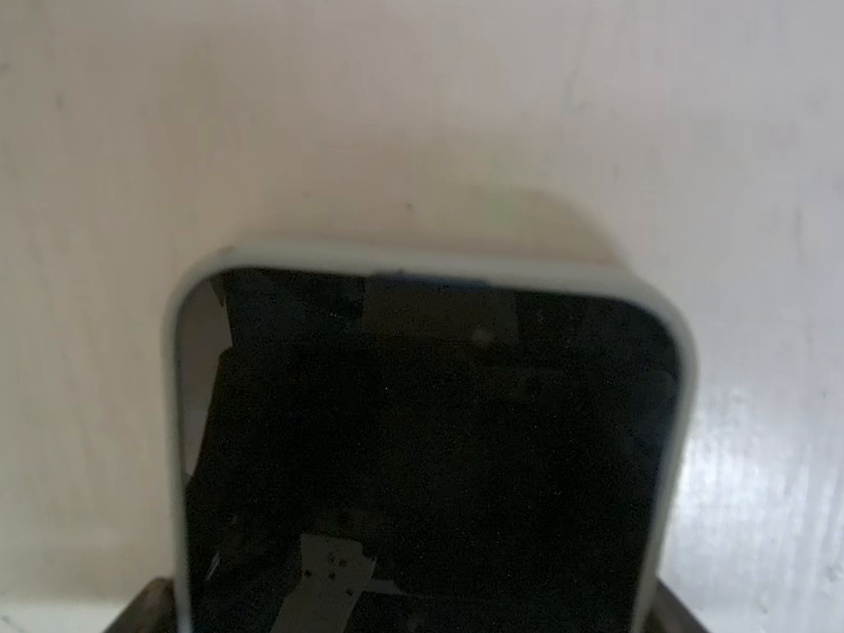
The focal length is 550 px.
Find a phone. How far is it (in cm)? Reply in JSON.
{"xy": [430, 424], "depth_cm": 8.3}
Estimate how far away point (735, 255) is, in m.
0.082
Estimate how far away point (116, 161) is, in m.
0.083
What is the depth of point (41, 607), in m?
0.104
